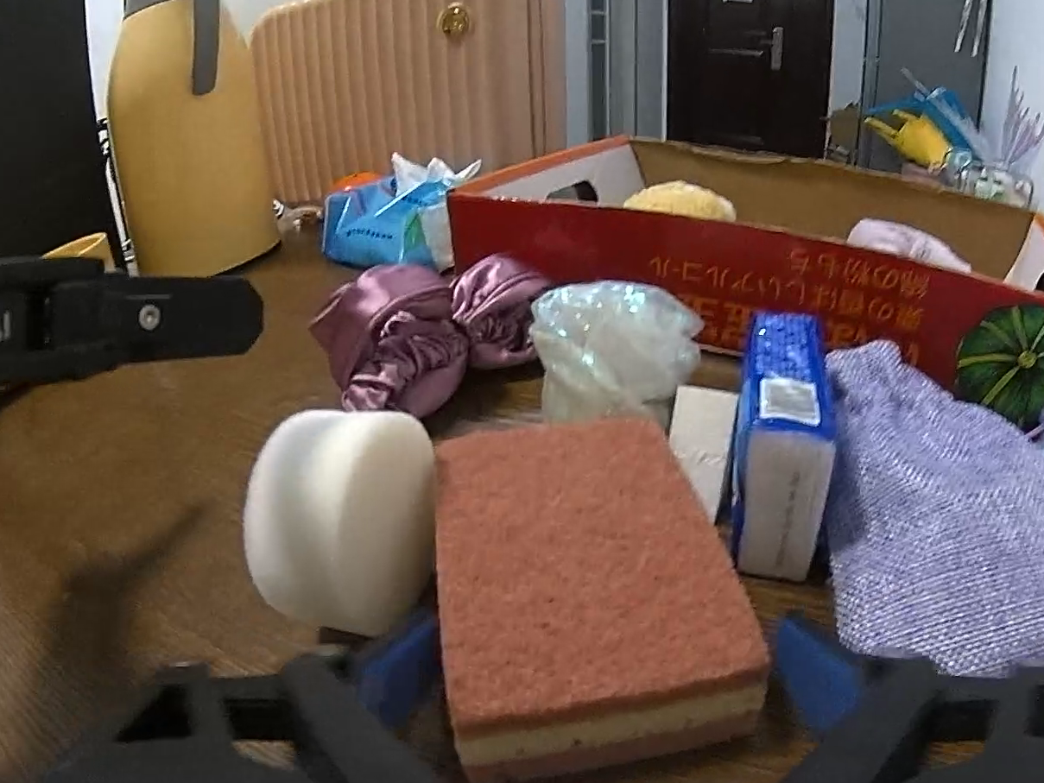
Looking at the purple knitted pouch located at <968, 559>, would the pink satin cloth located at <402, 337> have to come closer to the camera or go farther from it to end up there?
closer
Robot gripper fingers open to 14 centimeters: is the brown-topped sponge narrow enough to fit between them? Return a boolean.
true
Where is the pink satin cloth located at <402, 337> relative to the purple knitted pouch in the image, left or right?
left
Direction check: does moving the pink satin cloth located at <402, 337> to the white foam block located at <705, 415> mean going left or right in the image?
right
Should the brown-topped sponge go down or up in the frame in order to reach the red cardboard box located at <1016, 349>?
up
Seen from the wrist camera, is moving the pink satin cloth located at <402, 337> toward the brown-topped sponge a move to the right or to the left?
right
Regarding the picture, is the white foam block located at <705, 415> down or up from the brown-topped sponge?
up
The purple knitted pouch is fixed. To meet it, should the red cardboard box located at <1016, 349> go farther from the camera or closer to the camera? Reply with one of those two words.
closer
